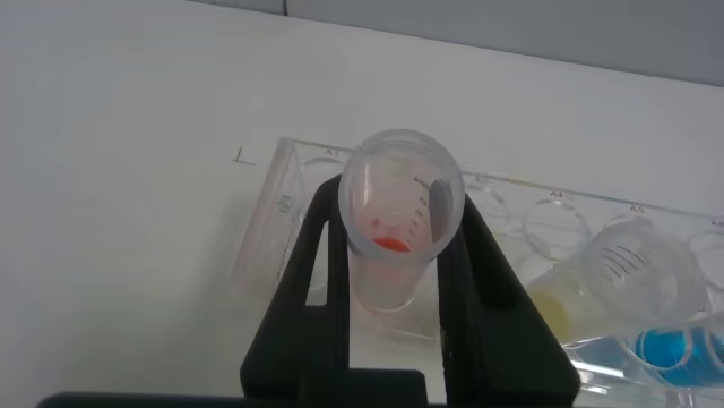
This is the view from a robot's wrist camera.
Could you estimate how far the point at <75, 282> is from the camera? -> 22.3 cm
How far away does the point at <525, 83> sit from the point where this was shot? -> 30.6 cm
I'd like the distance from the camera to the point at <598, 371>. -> 20.4 cm
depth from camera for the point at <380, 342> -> 21.0 cm
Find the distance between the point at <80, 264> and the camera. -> 22.9 cm
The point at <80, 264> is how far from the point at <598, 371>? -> 31.6 cm
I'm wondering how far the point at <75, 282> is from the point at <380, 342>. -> 19.0 cm
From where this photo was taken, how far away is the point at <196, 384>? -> 19.9 cm
